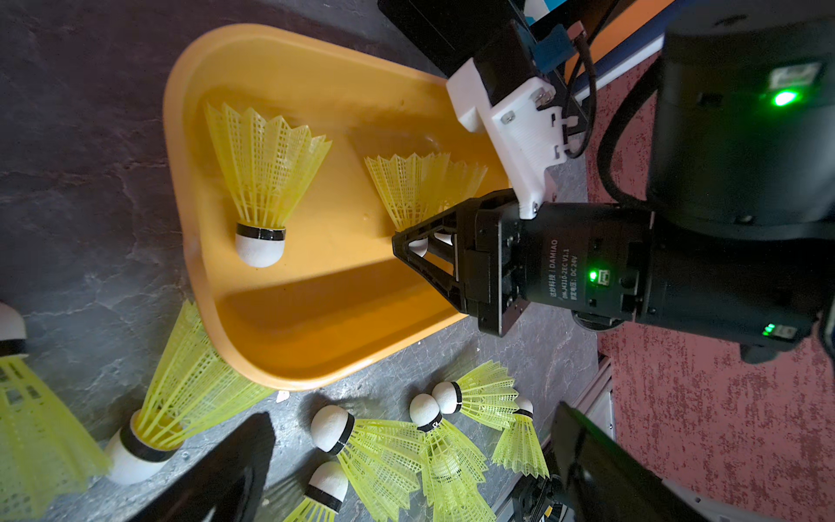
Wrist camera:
Input: How far would the fingers have to move in a straight line to touch the shuttlecock seen at <271, 156>?
Output: 134mm
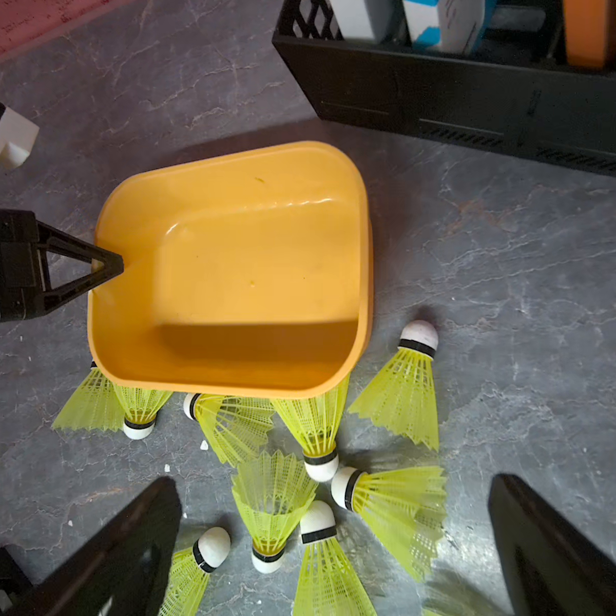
Input: How far would the fingers have to move in a straight line to touch the shuttlecock seen at <272, 484>?
Output: 206mm
